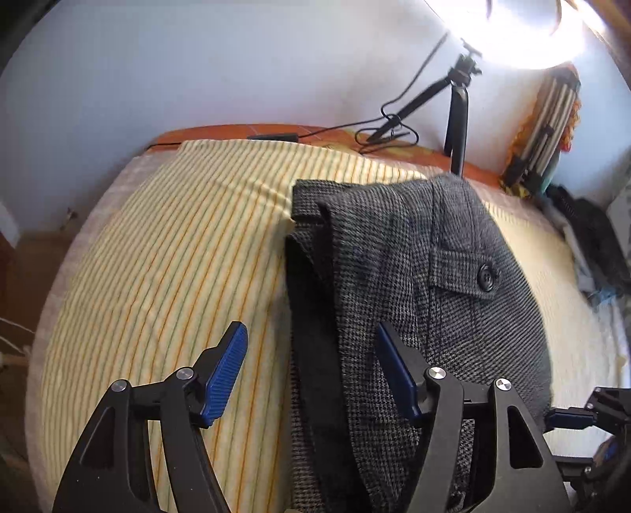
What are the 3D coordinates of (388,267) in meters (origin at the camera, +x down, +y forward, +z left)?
(0.002, 0.129, -0.042)

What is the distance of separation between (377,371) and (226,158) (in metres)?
0.27

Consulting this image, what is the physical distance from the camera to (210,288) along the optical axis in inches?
6.40

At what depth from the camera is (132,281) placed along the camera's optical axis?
15.6 cm

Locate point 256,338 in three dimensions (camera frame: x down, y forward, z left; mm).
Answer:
(47, 146, 35)

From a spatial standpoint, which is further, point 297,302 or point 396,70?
point 396,70

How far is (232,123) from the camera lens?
33.5 centimetres

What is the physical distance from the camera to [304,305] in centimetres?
13.1

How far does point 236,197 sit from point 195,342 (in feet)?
0.45

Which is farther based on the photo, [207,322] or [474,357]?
[207,322]

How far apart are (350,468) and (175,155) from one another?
0.36m

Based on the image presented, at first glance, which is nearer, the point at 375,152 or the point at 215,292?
the point at 215,292

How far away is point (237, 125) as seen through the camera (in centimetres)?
33.2

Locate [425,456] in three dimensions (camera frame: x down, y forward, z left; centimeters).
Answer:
(4.9, 4.2, -2.9)

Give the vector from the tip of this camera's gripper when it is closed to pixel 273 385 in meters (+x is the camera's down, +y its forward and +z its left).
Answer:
(0.038, 0.000, 0.023)

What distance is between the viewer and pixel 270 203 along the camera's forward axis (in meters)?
0.22

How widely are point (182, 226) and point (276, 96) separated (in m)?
0.25

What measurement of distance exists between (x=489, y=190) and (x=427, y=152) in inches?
4.85

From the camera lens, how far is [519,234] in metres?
0.25

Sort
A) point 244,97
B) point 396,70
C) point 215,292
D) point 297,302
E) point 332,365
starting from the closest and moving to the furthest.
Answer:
point 332,365, point 297,302, point 215,292, point 396,70, point 244,97

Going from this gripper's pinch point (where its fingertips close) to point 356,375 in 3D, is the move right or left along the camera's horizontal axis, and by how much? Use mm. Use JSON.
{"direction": "right", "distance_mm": 22}

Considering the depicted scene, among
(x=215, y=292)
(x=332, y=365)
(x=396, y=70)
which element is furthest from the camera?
(x=396, y=70)

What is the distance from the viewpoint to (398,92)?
0.28m

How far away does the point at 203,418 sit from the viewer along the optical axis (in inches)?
2.26

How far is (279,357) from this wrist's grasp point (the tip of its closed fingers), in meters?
0.03

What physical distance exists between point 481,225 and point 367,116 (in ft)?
0.87

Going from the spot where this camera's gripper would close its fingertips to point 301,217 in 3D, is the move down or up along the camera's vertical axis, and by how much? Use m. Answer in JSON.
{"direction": "up", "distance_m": 0.067}
